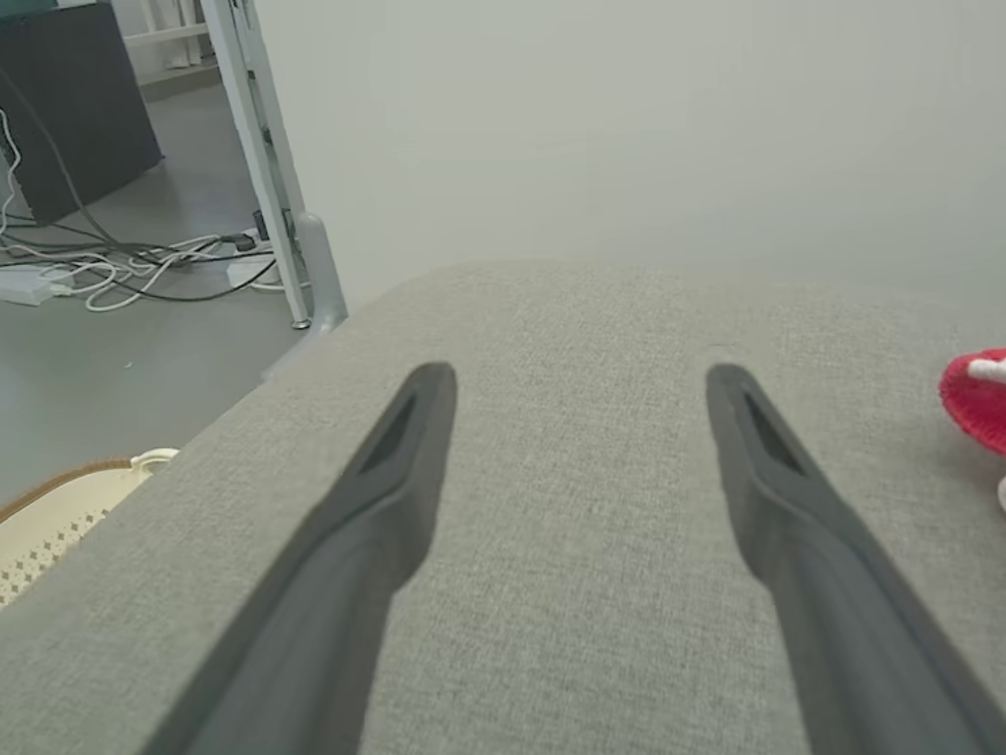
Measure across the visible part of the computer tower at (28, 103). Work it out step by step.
Physical span ≈ 46.5 cm
Endpoints: (0, 19), (66, 215)
Span in pixels = √((66 - 0)² + (215 - 19)²) = 207 px
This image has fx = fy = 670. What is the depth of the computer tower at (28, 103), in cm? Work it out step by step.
Depth = focal length · physical span / span in pixels = 670 · 46.5 / 207 = 150.5 cm
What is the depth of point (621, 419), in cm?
29.8
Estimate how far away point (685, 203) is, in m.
0.743
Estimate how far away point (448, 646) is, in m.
0.206
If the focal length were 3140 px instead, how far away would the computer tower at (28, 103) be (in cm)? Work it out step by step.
Depth = focal length · physical span / span in pixels = 3140 · 46.5 / 207 = 705.4 cm
